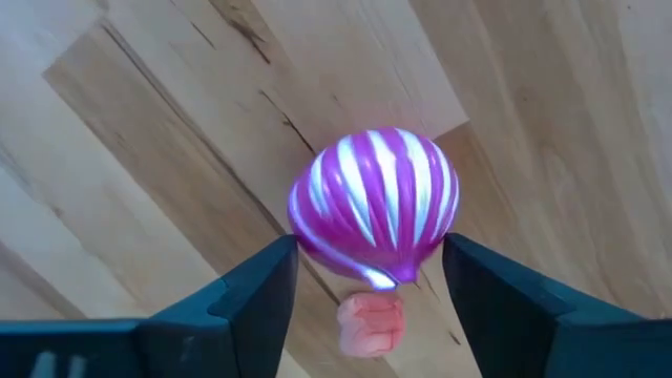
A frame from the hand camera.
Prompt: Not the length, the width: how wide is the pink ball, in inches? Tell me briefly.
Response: A gripper closing on the pink ball needs an opening of about 1.7 inches.

